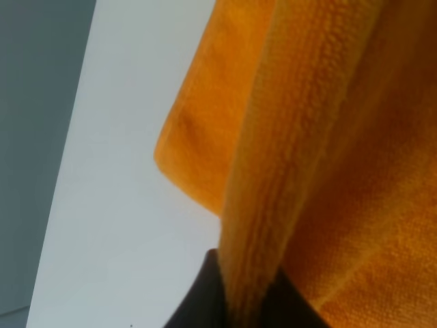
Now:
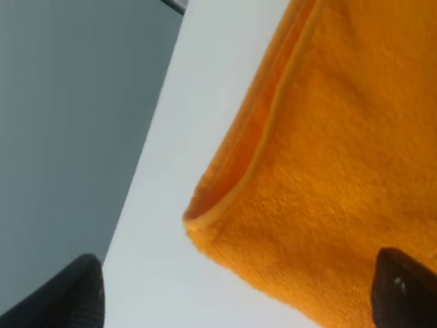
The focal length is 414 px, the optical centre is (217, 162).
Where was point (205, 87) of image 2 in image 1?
[132, 26]
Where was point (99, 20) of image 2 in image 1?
out of view
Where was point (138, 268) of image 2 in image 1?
[93, 196]
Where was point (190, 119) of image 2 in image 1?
[123, 59]
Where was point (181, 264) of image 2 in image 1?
[128, 187]
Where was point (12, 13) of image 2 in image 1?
out of view
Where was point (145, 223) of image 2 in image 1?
[94, 157]
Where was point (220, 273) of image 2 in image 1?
[160, 191]
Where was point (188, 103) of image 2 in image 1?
[120, 43]
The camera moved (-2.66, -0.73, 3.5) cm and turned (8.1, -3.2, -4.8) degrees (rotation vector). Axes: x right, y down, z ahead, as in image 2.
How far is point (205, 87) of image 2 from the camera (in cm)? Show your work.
In image 1: (132, 26)
Lens distortion: small
With the camera's turn undone = (132, 26) rotated by (-8.1, 3.2, 4.8) degrees = (167, 84)
Disparity in x = 167 − 205 = -38 px
Pixels from centre = 167 − 217 = -50 px
Depth = (focal length × move right − pixels from centre × move ahead) ÷ disparity = (414 × (-2.66) − (-50) × 3.5) ÷ (-38) = (-1101.24 − (-175)) ÷ (-38) = -926.24 ÷ (-38) = 24.4 cm
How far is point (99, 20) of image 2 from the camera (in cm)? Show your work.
In image 1: out of view, so can't triangulate
Estimated depth ≈ 39.1 cm
